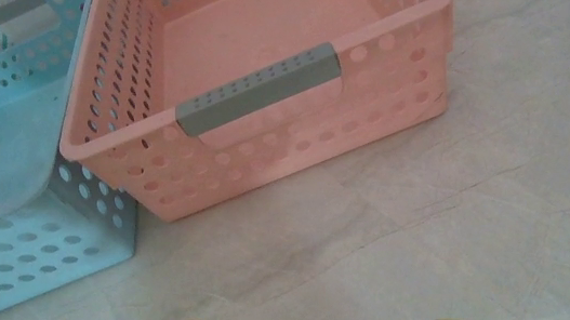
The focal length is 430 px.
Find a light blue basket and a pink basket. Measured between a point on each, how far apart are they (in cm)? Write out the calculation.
Light blue basket: at (49, 225), depth: about 21.9 cm
Pink basket: at (246, 60), depth: about 35.4 cm
Offset across the image: about 14.9 cm
Depth offset = 35.4 - 21.9 = 13.5 cm
Distance = sqrt(offset across the image^2 + depth offset^2) = sqrt(14.9^2 + 13.5^2) = 20.1 cm
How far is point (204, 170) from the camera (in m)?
0.239
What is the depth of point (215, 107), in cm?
19.6
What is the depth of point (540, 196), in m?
0.209
